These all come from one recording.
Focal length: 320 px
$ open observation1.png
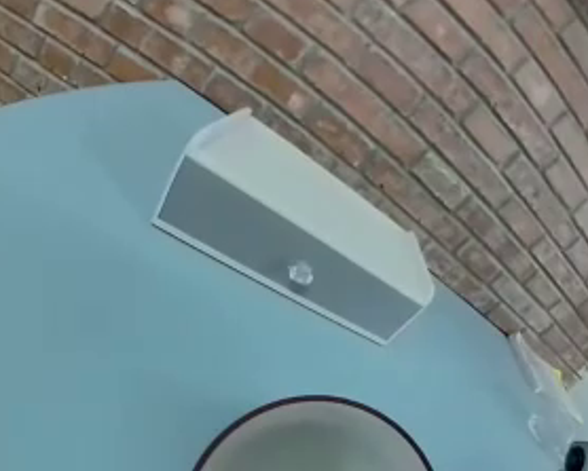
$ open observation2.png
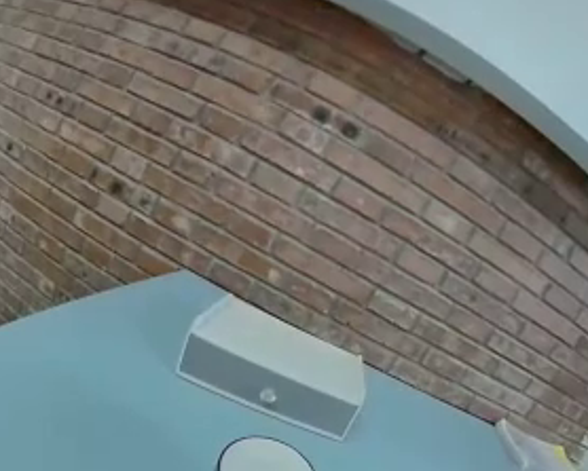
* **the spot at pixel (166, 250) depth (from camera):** 31.5 inches
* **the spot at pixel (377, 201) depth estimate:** 26.9 inches
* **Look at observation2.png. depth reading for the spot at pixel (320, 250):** 28.0 inches
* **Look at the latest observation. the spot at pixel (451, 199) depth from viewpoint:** 25.4 inches
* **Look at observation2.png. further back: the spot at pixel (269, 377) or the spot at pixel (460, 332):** the spot at pixel (460, 332)
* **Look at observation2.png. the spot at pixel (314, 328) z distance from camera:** 28.1 inches
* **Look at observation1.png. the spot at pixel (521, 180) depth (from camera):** 19.5 inches
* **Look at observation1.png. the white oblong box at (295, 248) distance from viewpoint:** 10.5 inches
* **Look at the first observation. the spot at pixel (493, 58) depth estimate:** 17.5 inches
